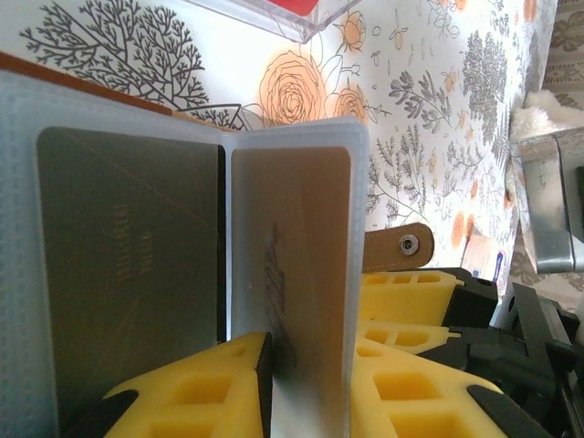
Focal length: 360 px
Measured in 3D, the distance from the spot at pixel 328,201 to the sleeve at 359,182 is 0.3 inches.
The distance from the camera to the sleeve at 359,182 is 2.4 inches.
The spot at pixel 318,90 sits 6.1 inches from the camera.
